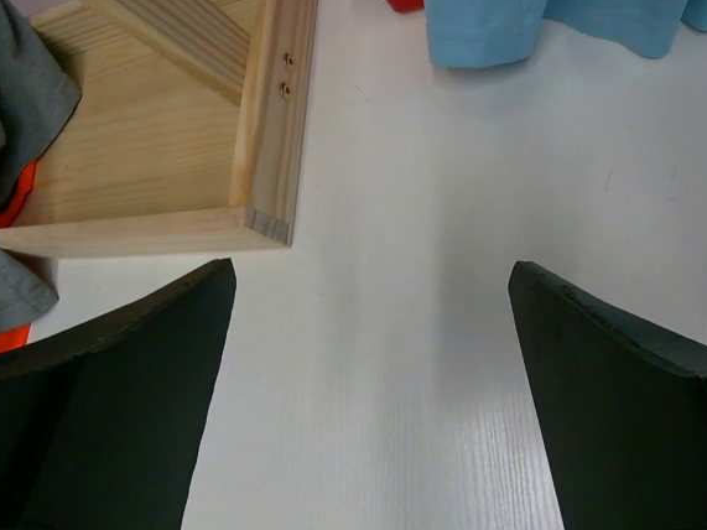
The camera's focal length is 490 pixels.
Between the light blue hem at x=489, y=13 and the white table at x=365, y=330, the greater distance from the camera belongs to the white table.
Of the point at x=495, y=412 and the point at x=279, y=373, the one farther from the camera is the point at x=279, y=373.
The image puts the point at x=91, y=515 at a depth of 8.1 centimetres.
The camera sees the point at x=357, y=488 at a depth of 27.6 centimetres.
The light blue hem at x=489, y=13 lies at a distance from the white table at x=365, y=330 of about 18.2 centimetres.
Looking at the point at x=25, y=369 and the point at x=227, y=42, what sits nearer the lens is the point at x=25, y=369.
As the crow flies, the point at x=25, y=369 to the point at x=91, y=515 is 2.8 centimetres.
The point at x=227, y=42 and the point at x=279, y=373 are 20.7 centimetres apart.
